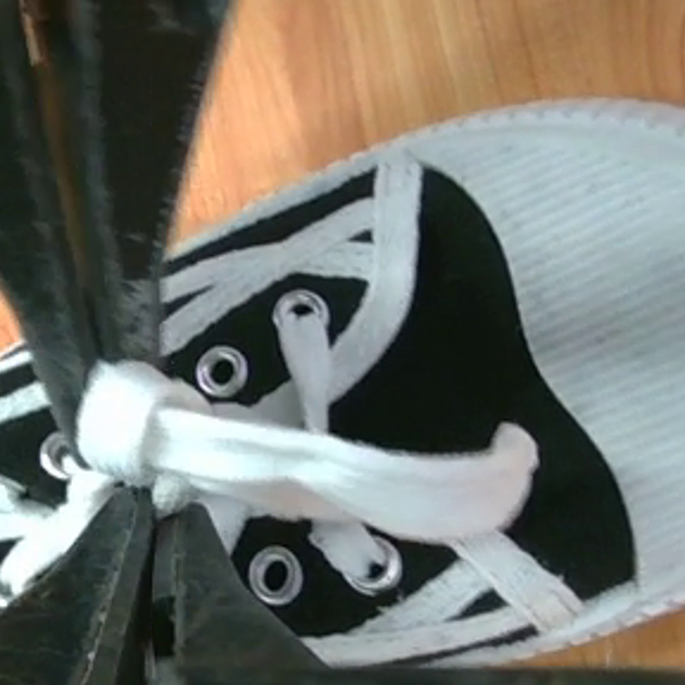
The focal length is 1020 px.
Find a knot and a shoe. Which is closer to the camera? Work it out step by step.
Knot: pixel (129, 393), depth ≈ 12.8 cm
Shoe: pixel (526, 405), depth ≈ 15.3 cm
Compare the depths: 12.8 < 15.3
Closer to the camera: knot
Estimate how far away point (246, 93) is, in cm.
22.6
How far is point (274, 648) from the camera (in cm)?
8.9
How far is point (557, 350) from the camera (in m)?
0.152
